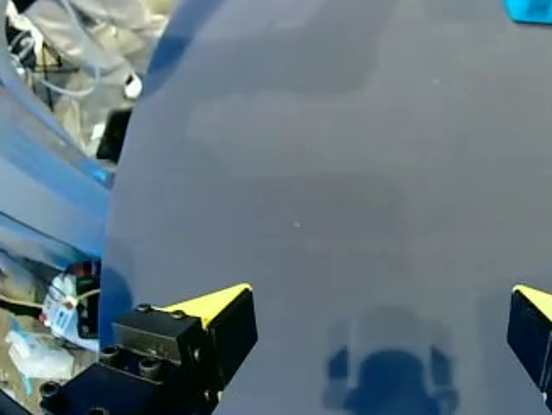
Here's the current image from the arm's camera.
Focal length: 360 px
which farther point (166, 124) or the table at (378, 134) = point (166, 124)
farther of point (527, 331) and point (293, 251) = point (293, 251)
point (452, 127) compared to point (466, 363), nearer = point (466, 363)
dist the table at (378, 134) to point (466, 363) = 29 centimeters
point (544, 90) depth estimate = 37 centimeters
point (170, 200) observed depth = 49 centimeters
